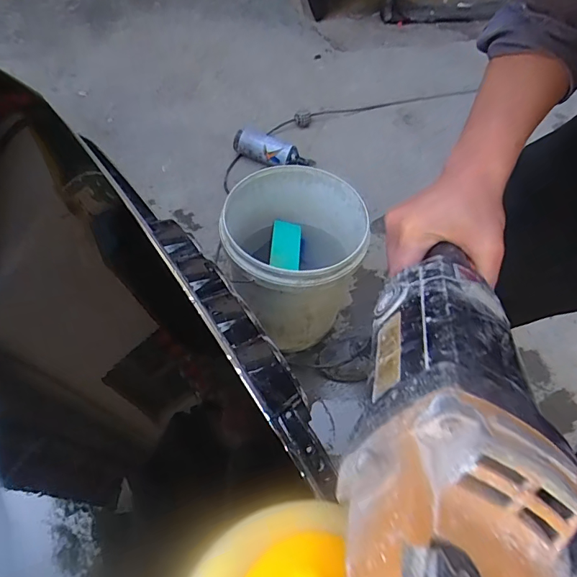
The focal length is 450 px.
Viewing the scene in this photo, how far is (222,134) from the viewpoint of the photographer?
1.858 metres

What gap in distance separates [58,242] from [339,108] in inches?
54.91

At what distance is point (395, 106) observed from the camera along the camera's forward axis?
2145mm

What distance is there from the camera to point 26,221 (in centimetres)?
116.2

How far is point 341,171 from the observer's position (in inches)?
70.71

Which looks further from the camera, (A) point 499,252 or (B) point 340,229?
(B) point 340,229

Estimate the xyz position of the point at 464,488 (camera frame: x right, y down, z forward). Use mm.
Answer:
(66, 76, 171)

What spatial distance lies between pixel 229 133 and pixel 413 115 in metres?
0.883

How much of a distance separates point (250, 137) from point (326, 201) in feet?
2.259

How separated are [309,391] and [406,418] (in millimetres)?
996

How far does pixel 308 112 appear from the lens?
77.43 inches

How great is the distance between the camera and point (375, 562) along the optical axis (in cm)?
15.8

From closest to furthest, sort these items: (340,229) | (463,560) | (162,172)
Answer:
(463,560) → (340,229) → (162,172)

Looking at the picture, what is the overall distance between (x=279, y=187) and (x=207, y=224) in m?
0.453

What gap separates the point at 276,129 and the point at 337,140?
0.854 ft

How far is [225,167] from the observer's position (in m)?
1.710

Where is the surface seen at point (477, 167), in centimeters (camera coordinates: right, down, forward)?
(16.0, -10.2, 38.2)

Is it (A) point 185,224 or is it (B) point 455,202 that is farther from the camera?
(A) point 185,224

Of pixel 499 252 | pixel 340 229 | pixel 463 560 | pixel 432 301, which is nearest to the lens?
pixel 463 560

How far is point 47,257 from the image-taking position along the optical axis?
1.250m

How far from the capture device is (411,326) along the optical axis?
255mm

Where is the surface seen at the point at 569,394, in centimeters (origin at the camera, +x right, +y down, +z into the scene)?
(79.0, 29.9, 127.0)

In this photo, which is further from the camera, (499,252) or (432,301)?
(499,252)
